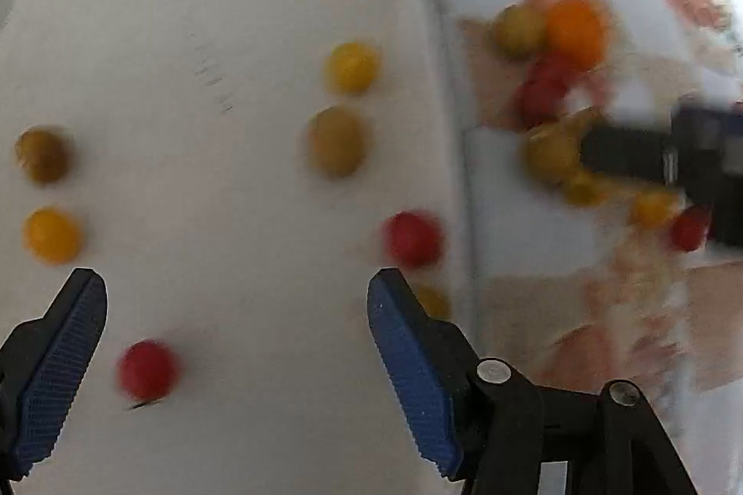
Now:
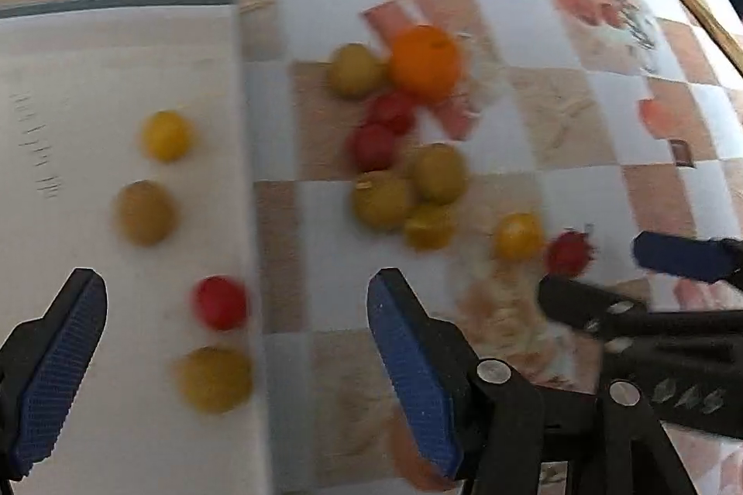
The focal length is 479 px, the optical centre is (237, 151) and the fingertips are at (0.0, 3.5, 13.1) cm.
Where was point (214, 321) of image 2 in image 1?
[408, 257]
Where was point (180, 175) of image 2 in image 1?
[368, 108]
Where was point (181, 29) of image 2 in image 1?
out of view
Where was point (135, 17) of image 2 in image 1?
out of view
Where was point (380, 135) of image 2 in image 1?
[546, 94]
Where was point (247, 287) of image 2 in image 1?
[444, 224]
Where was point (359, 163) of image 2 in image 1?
[524, 119]
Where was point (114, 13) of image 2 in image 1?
out of view
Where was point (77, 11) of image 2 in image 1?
out of view
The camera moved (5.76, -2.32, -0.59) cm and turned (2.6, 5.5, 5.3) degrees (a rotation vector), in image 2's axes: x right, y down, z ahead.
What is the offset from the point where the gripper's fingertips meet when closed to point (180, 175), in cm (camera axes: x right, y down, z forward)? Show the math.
In image 1: (368, 108)
Lens distortion: small
Corrected for the turn = (368, 108) rotated by (-2.6, -5.5, -5.3) degrees = (316, 121)
Shift in x = 316 - 180 = 136 px
Pixels from centre = 316 - 237 = 79 px
Depth = (focal length × move right - pixels from centre × move ahead) / shift = (479 × 5.76 - 79 × (-0.59)) / 136 = (2759.04 - (-46.61)) / 136 = 2805.65 / 136 = 20.6 cm
Right of the camera = (x - centre x) × depth / focal length = (180 - 237) × 20.6 / 479 = -2.5 cm
Down from the camera = (y - centre y) × depth / focal length = (175 - 151) × 20.6 / 479 = 1.0 cm
From the fingertips = (right, down, depth) - fingertips = (-2.5, 1.0, 20.6) - (0.0, 3.5, 13.1) = (-2.5, -2.5, 7.5) cm
Would closing now pinch that exact spot? no
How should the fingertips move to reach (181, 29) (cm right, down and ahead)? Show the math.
In image 1: out of view, so can't triangulate
Depth ≈ 23.2 cm
Right of the camera = (x - centre x) × depth / focal length = (181 - 237) × 23.2 / 479 = -2.7 cm
Down from the camera = (y - centre y) × depth / focal length = (29 - 151) × 23.2 / 479 = -5.9 cm
From the fingertips = (right, down, depth) - fingertips = (-2.7, -5.9, 23.2) - (0.0, 3.5, 13.1) = (-2.7, -9.4, 10.1) cm
Would closing now pinch that exact spot? no
